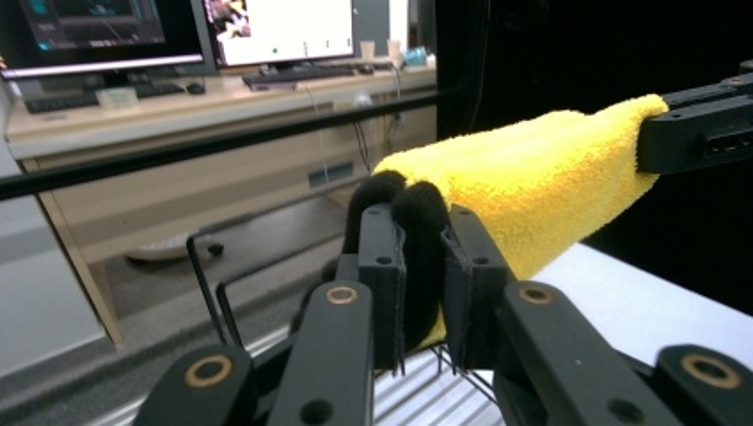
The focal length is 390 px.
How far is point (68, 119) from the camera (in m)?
1.045
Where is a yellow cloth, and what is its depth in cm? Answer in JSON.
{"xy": [542, 173], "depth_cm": 12.4}
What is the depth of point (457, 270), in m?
0.079
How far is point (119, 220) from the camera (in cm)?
118.9
